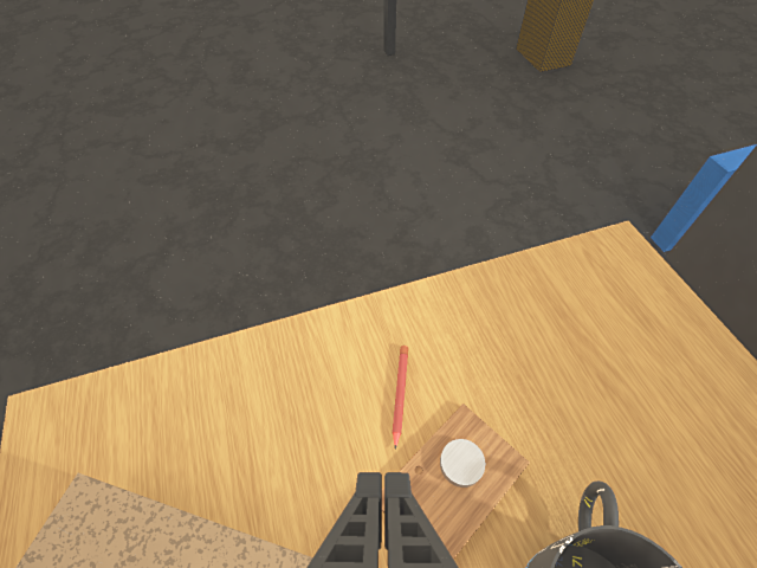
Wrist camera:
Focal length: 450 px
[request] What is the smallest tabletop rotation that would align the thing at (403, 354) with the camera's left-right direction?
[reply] about 83°
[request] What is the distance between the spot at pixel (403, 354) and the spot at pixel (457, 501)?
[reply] about 14.4 centimeters
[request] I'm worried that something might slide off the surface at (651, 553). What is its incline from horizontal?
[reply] about 89°
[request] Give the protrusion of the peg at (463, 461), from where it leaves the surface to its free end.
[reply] about 1.0 centimeters
